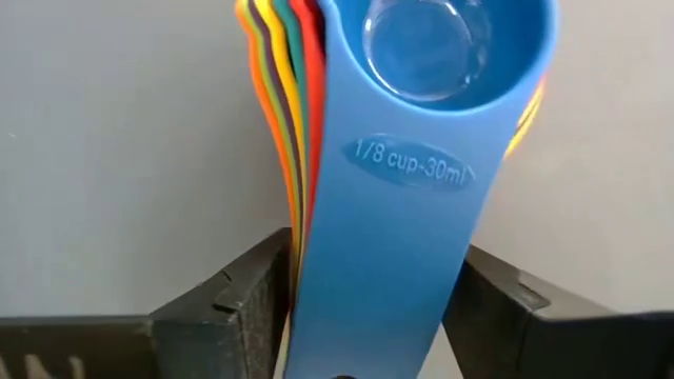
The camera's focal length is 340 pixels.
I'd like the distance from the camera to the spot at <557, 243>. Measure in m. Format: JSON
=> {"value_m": 0.137}
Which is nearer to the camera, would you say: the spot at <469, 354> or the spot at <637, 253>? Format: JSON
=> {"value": "spot at <469, 354>"}
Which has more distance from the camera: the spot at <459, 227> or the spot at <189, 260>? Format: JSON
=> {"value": "spot at <189, 260>"}
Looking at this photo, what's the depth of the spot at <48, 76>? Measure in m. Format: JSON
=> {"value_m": 0.130}
